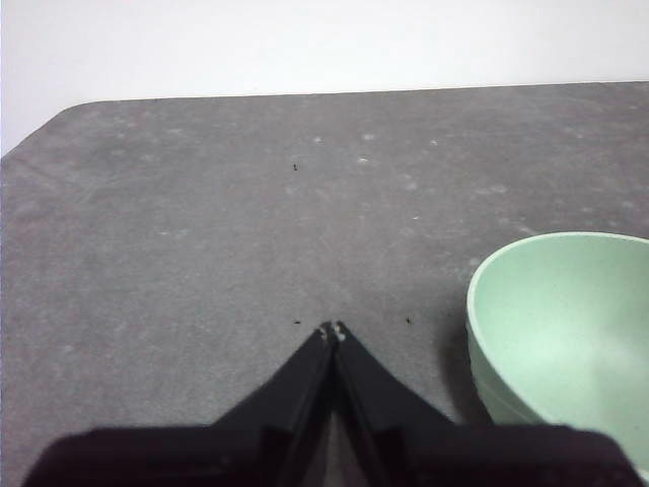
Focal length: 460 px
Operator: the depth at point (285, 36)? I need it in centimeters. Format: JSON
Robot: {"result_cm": 72.0}
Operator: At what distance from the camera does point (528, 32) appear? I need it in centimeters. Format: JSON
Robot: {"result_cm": 73.9}
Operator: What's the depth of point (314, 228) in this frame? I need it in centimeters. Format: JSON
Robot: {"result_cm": 41.2}
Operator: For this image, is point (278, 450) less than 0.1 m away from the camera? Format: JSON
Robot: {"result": true}
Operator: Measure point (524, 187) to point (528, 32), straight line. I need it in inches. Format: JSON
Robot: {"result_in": 15.9}
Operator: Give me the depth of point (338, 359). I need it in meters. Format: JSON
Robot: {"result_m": 0.107}
